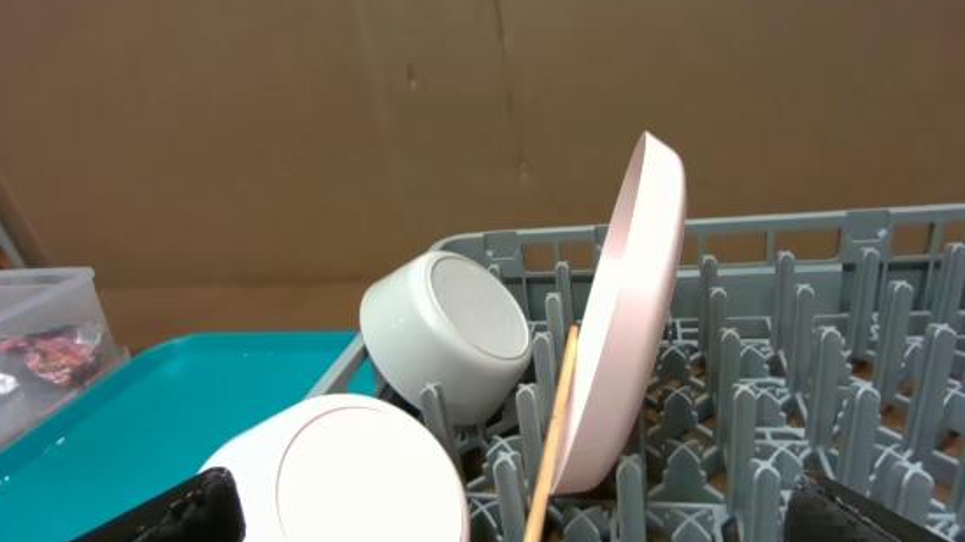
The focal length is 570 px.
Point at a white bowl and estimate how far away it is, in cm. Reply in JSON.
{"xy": [443, 323], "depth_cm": 32.6}
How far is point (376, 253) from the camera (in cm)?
69.4
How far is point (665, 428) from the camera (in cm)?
36.1
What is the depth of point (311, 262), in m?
0.73
